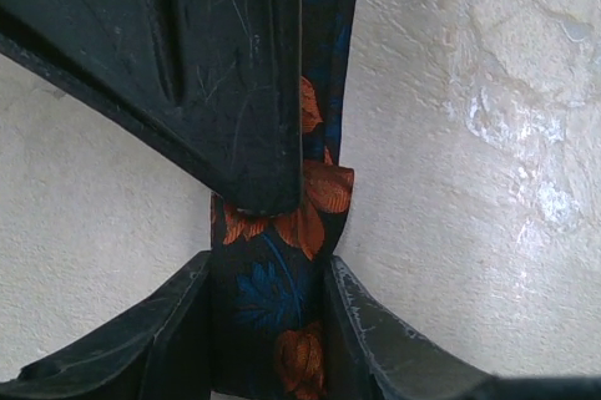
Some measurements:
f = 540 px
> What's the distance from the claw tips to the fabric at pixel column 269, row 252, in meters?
0.023
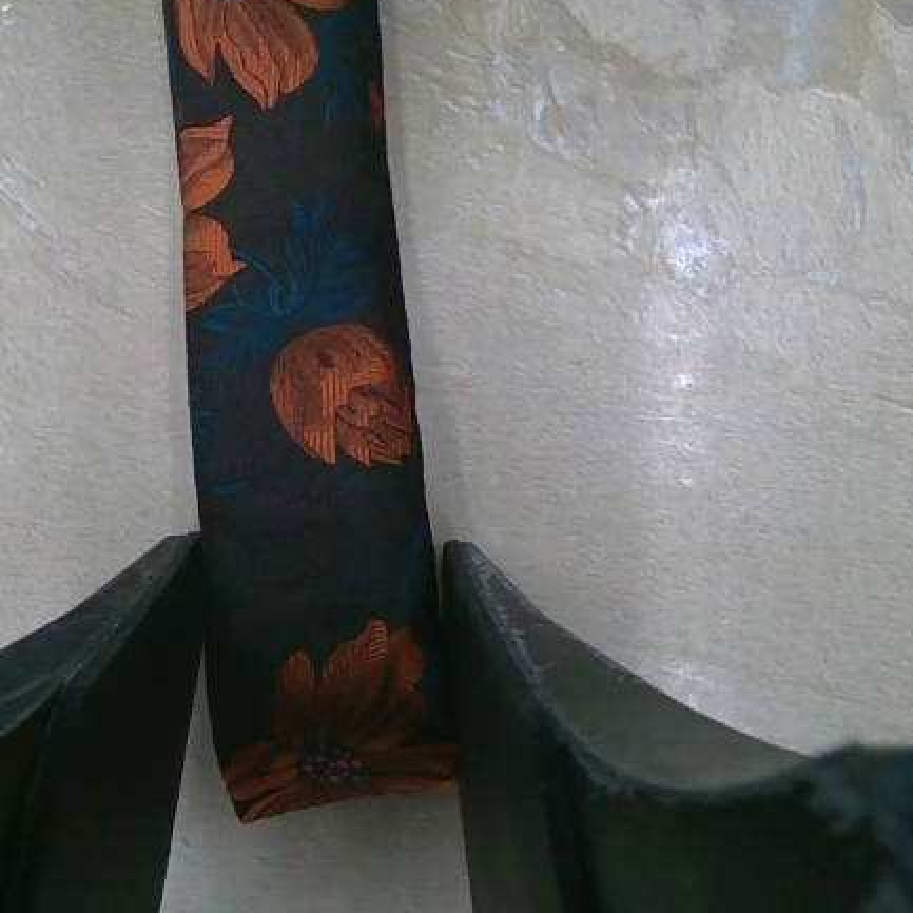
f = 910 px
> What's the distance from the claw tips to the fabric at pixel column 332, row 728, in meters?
0.027
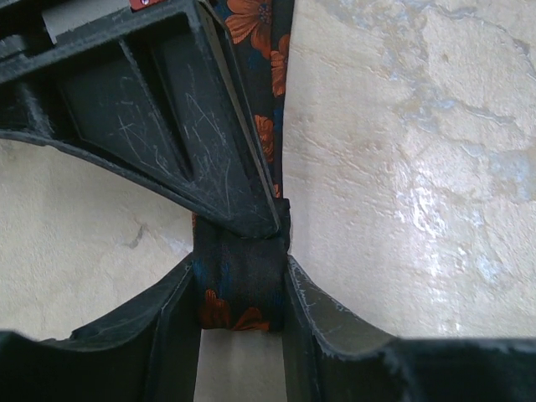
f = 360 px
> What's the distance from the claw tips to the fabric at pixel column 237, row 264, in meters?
0.017
